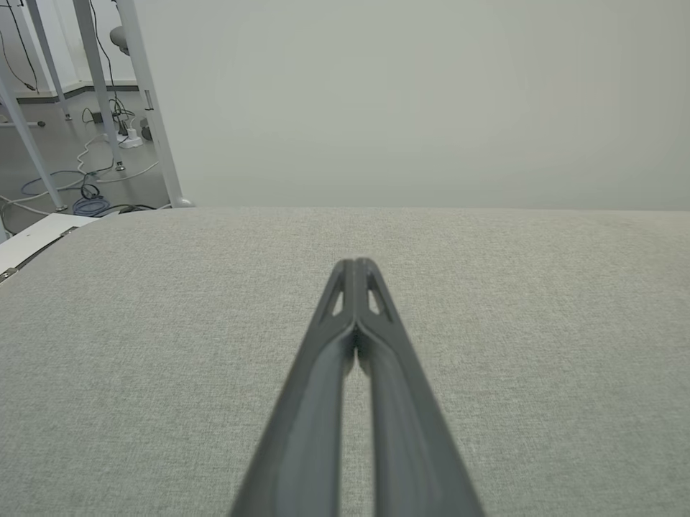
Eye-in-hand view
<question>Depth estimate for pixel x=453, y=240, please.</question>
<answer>Around 39.0 centimeters.</answer>
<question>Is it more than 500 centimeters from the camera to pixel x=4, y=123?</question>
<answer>No.</answer>
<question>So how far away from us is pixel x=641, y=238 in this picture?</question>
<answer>Around 40.6 centimeters.</answer>
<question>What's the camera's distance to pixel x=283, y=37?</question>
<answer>Around 54.3 centimeters.</answer>
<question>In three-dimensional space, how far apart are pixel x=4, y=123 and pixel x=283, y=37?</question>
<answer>Around 252.2 centimeters.</answer>
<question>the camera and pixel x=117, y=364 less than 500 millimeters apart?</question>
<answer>Yes.</answer>
